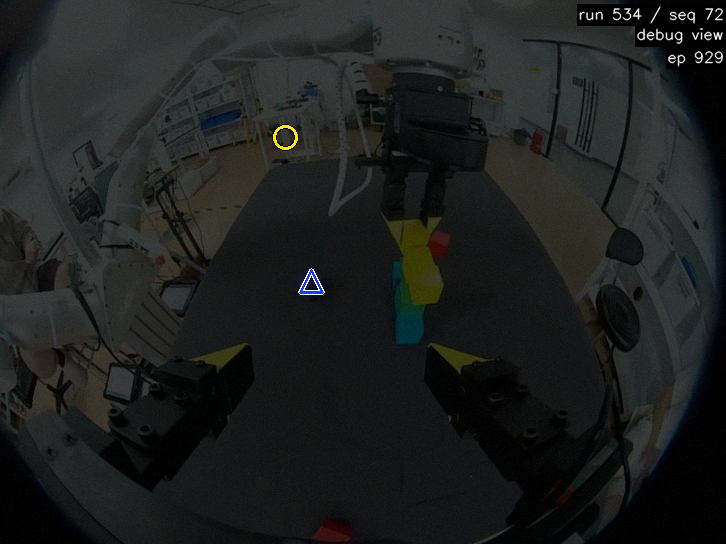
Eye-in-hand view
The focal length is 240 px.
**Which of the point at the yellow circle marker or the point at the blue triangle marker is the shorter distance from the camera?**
The point at the blue triangle marker.

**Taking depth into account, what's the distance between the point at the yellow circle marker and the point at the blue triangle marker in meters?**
2.76 m.

